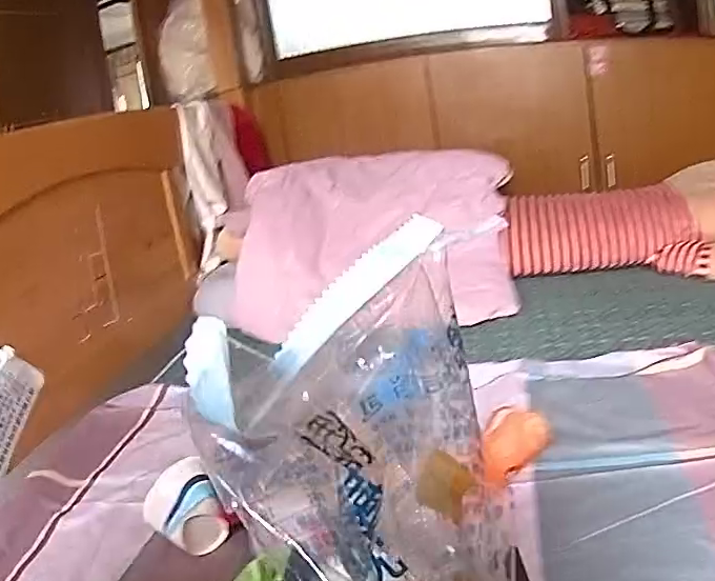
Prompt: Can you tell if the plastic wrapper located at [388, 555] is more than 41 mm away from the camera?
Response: Yes

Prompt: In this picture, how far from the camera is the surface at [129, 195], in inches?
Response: About 44.7 in.

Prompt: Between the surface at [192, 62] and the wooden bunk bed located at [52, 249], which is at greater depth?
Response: The surface at [192, 62] is the more distant one.

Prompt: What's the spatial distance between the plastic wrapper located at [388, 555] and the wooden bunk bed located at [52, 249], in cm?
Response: My estimate is 95.8 cm.

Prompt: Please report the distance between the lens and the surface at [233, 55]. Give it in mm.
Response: Roughly 1573 mm from the viewpoint.

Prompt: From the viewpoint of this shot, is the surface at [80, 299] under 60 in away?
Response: Yes

